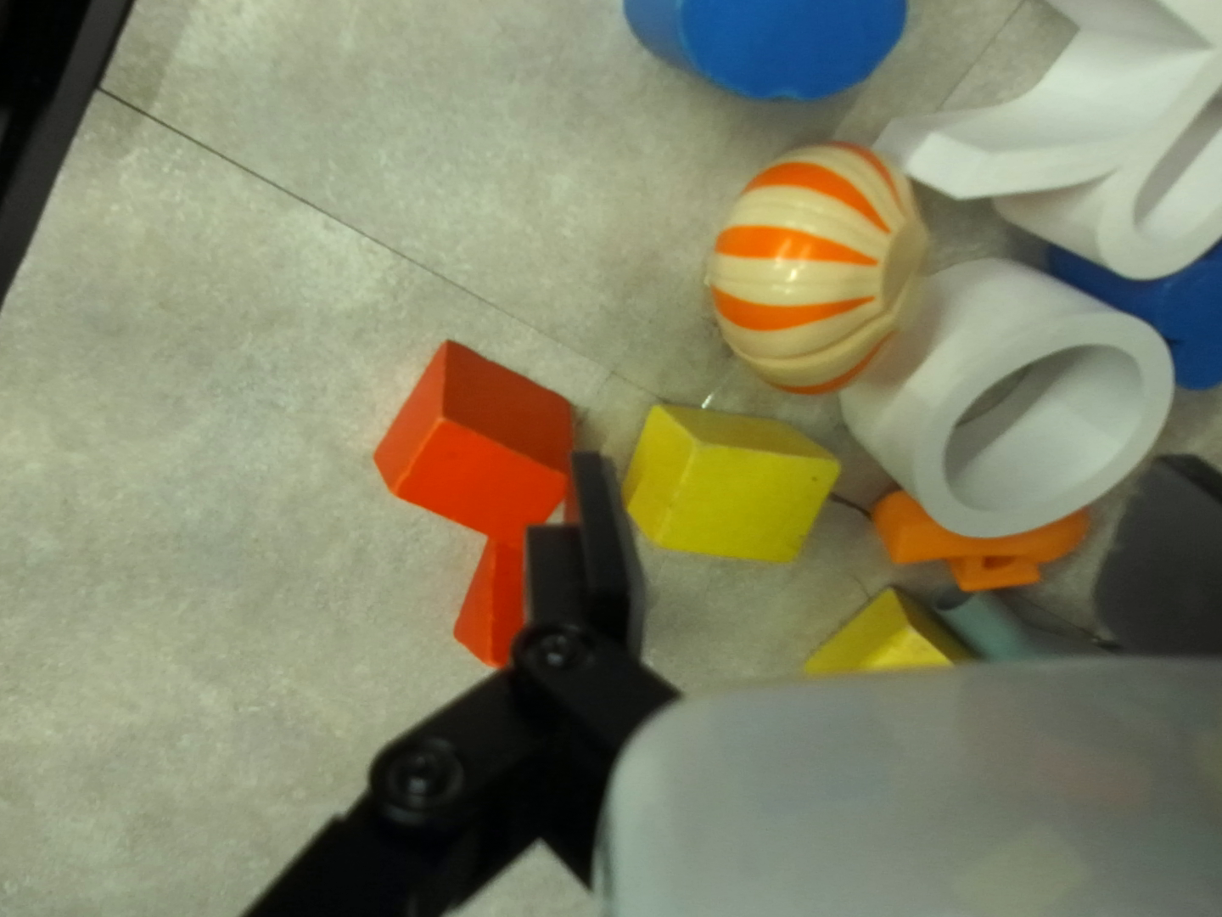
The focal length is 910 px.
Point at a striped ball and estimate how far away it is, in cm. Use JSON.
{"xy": [825, 240], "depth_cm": 18.7}
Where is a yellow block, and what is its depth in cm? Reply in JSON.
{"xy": [729, 482], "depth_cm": 22.7}
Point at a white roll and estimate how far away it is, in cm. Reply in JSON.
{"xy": [1011, 457], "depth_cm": 25.1}
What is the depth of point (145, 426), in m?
0.237
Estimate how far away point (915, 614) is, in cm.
28.9
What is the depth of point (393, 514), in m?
0.261
